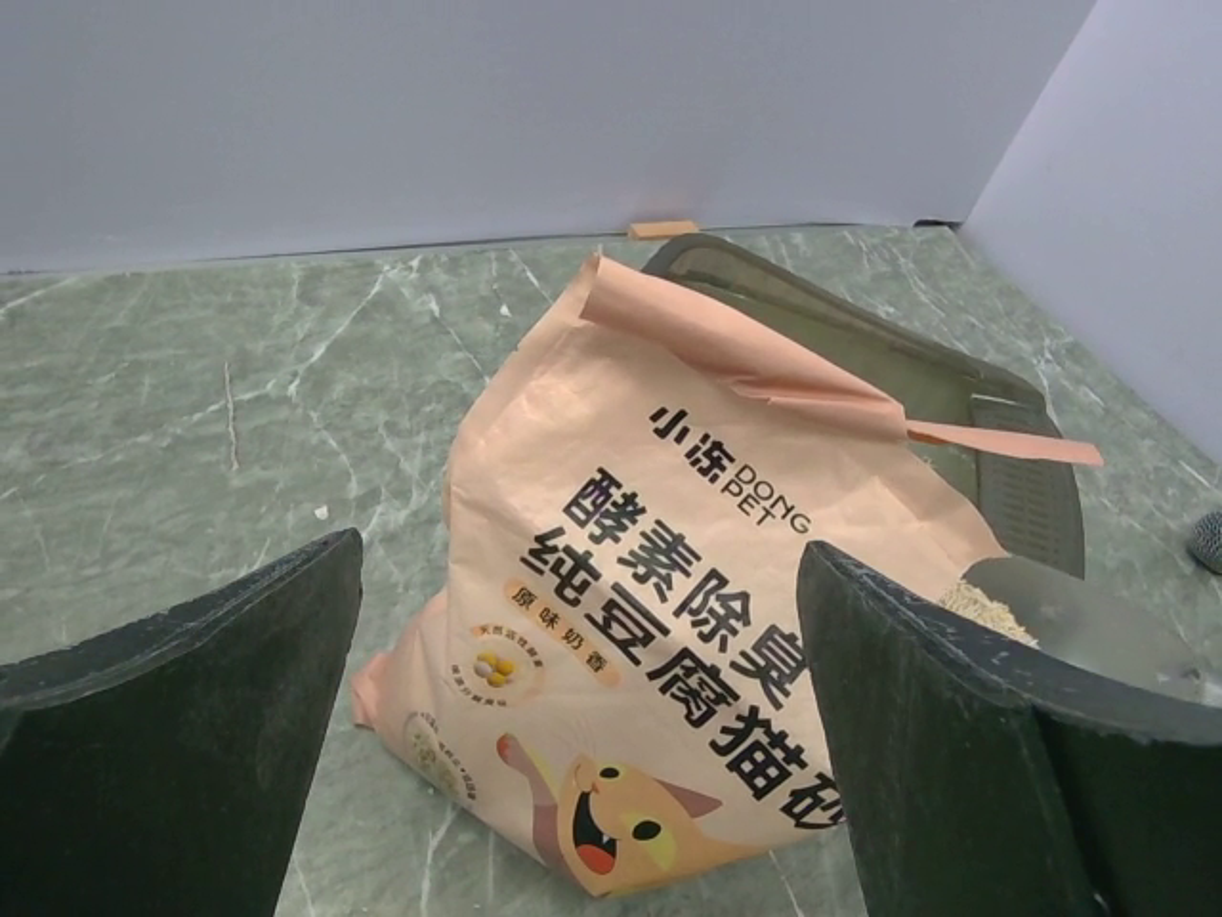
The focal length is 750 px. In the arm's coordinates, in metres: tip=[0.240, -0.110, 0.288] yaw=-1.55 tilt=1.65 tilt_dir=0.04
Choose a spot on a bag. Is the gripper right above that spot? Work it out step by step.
Bag: pixel (600, 686)
Where the gripper would land: (477, 907)
Offset right in the image ≈ 0.030 m
Offset up in the image ≈ 0.043 m
Image right, in the arm's axes = (cos(yaw), sin(yaw)) = (cos(-1.55), sin(-1.55)) = (0.021, -1.000)
Image up, in the arm's axes = (-sin(yaw), cos(yaw)) = (1.000, 0.021)
Move = offset right × image right + offset up × image up = 0.030 × (0.021, -1.000) + 0.043 × (1.000, 0.021) = (0.044, -0.029) m
Goal = tip + move = (0.240, -0.110) + (0.044, -0.029) = (0.284, -0.139) m
Distance to move = √(0.044² + (-0.029)²) = 0.053 m
Lined up (within 0.02 m)? 0.053 ≥ 0.02, so no
